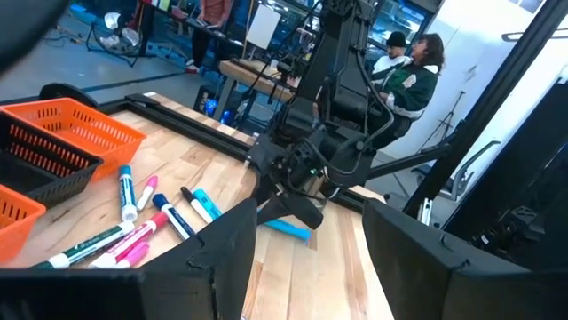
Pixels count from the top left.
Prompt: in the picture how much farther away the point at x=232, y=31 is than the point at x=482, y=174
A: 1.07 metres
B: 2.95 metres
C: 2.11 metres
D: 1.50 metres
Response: A

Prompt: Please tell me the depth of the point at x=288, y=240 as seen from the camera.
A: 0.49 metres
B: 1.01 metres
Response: A

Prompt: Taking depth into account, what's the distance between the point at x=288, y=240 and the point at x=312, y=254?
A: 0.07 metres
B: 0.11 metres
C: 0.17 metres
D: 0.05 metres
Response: D

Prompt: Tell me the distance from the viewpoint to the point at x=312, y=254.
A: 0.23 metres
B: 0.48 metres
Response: B

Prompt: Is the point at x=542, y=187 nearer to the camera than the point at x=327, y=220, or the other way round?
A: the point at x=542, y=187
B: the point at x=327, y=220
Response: B

